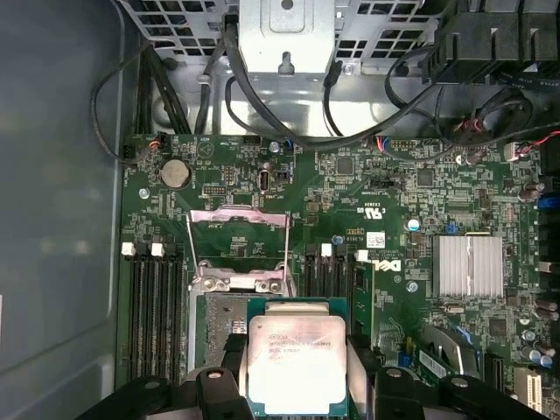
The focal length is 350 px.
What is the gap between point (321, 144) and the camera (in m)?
0.24

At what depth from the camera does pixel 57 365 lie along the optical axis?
187 mm

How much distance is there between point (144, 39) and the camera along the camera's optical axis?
0.794 ft

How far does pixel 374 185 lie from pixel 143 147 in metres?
0.17

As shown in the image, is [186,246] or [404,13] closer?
[404,13]

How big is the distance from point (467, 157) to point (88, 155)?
257mm

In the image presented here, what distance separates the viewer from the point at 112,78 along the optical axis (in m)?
0.24

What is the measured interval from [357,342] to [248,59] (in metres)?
0.14

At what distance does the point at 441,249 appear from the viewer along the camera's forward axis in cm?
23.7

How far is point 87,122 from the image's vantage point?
210 millimetres

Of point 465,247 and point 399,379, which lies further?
point 465,247

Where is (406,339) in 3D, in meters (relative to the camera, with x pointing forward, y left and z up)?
(0.241, -0.090, -0.088)

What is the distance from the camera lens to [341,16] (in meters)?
0.21

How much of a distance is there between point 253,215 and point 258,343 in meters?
0.11

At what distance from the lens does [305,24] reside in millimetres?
174

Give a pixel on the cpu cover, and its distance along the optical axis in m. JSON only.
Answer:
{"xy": [238, 216], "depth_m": 0.248}

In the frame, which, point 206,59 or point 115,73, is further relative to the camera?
point 206,59

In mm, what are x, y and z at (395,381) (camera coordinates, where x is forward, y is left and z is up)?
(105, -36, -51)
